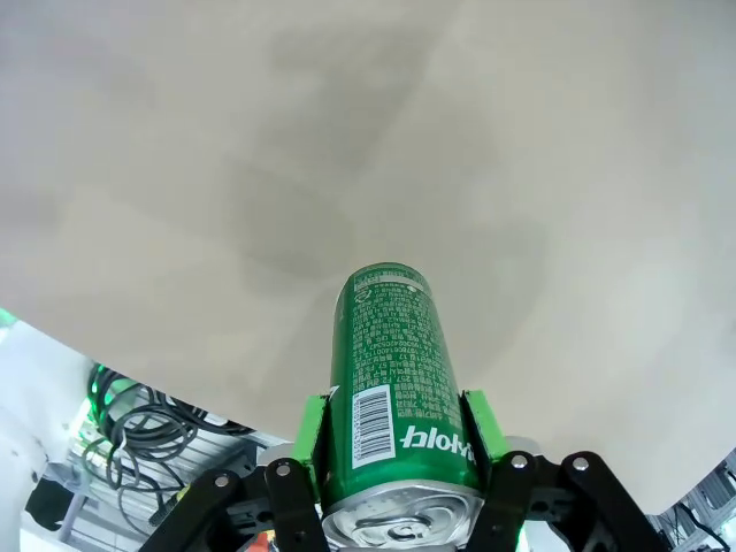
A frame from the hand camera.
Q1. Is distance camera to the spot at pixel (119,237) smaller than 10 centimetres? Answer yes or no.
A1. no

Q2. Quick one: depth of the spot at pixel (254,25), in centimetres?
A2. 18.2

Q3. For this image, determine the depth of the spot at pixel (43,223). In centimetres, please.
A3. 23.3

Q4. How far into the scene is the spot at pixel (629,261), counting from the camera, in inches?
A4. 9.5

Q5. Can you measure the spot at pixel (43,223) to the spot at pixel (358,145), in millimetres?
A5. 224

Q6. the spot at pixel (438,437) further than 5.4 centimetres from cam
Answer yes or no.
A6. yes

